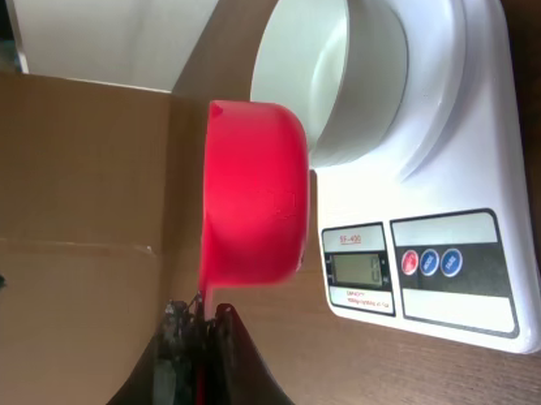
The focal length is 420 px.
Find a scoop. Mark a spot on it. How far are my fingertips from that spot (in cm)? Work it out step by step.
Where the fingertips would meet: pixel (208, 325), depth ≈ 9.5 cm
Scoop: pixel (254, 228), depth ≈ 10.5 cm
Forward = object depth - fingertip depth = 10.5 - 9.5 = 1.0 cm
Right of the fingertips ≈ 1.1 cm
Down from the fingertips ≈ -2.0 cm
Straight-line distance = √(forward² + right² + down²) = √(1.0² + 1.1² + (-2.0)²) = 2.5 cm
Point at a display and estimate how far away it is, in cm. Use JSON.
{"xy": [356, 267], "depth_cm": 27.9}
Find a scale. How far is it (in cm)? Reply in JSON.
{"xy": [430, 274], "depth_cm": 22.0}
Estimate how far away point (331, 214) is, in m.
0.304
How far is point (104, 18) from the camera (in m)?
0.825
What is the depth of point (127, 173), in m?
1.032
